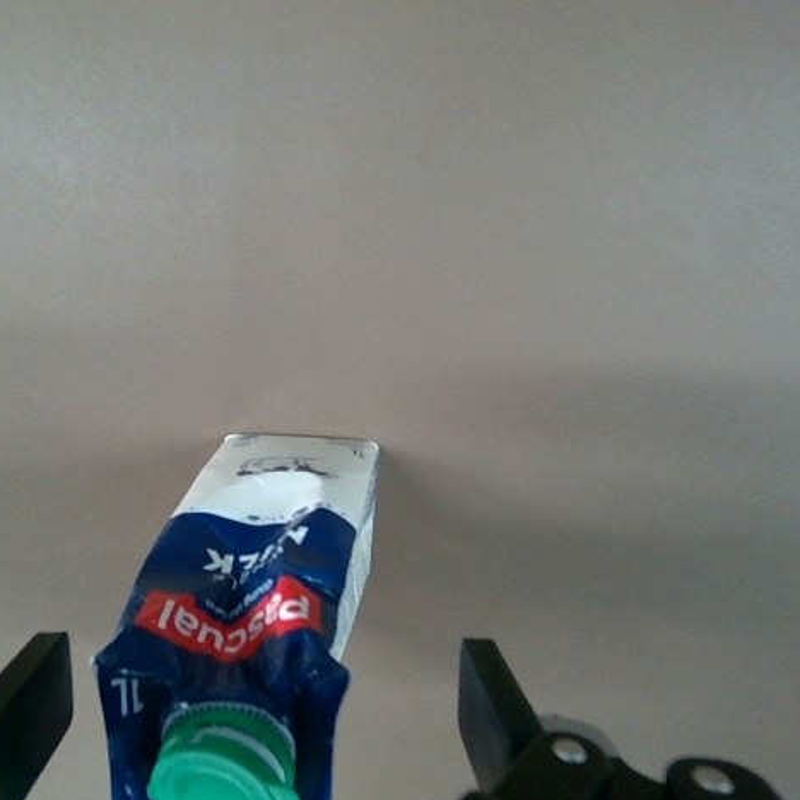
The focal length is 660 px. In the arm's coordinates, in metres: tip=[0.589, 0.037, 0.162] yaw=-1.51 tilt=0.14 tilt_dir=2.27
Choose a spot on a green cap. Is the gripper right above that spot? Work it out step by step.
Green cap: at (226, 768)
Where the gripper would land: (271, 653)
Gap right in the image ≈ -0.004 m
Gap up in the image ≈ -0.009 m
Image right, in the arm's axes = (cos(yaw), sin(yaw)) = (cos(-1.51), sin(-1.51)) = (0.061, -0.998)
Image up, in the arm's axes = (-sin(yaw), cos(yaw)) = (0.998, 0.061)
Move = gap right * image right + gap up * image up = -0.004 * (0.061, -0.998) + (-0.009) * (0.998, 0.061) = (-0.009, 0.003) m
Target = tip + move = (0.589, 0.037) + (-0.009, 0.003) = (0.580, 0.040) m
Distance to move = sqrt((-0.009)^2 + 0.003^2) = 0.009 m
Lined up (within 0.02 m)? 0.009 < 0.02, so yes
